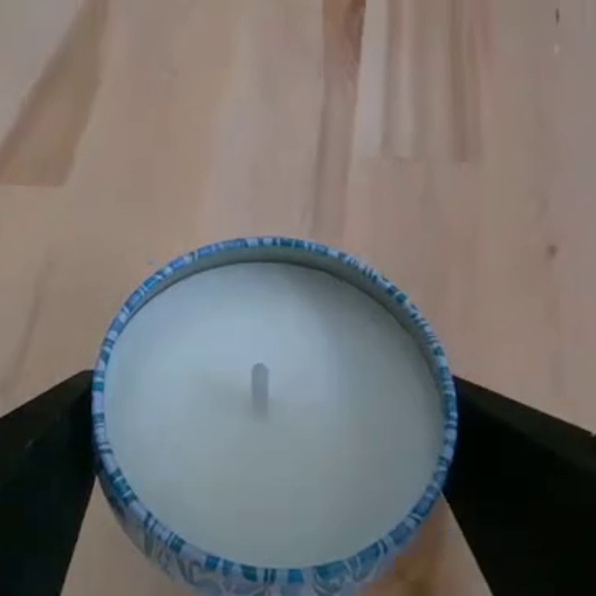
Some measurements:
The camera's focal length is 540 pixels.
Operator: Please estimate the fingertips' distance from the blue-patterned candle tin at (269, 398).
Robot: Measured at the fingertips, my distance to the blue-patterned candle tin at (269, 398) is 1.2 centimeters.
